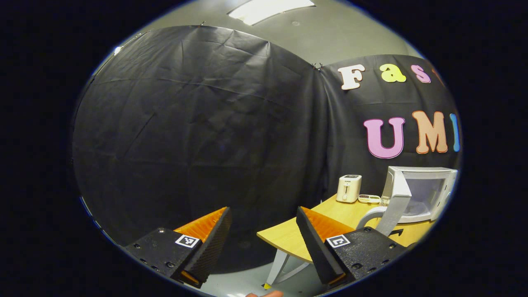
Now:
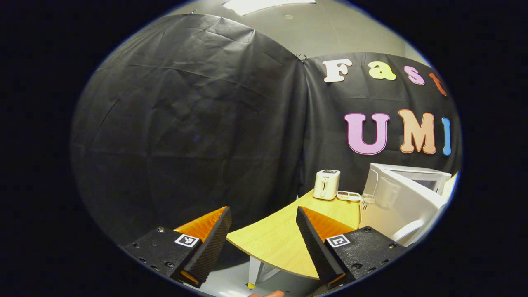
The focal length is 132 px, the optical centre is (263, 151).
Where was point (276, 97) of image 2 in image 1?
[299, 108]
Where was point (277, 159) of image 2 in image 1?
[303, 166]
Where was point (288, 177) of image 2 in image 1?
[313, 183]
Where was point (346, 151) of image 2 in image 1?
[367, 156]
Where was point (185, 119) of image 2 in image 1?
[222, 132]
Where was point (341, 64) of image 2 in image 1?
[355, 71]
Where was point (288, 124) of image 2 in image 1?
[312, 133]
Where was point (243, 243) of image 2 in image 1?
[274, 239]
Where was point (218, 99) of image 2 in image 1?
[249, 113]
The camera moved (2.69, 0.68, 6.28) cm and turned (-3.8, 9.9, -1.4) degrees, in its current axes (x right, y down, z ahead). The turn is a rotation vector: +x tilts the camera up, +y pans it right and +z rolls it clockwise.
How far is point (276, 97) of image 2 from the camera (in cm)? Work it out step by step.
Same point in image 1: (299, 108)
Lens distortion: too large to triangulate
Depth ≈ 69.9 cm
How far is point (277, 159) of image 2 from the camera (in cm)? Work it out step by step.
Same point in image 1: (303, 166)
Lens distortion: small
Corrected for the turn = (303, 166) rotated by (3.8, -9.9, 1.4) degrees = (279, 157)
Shift in x = 279 - 277 = 2 px, too small to triangulate
Depth ≈ 69.8 cm
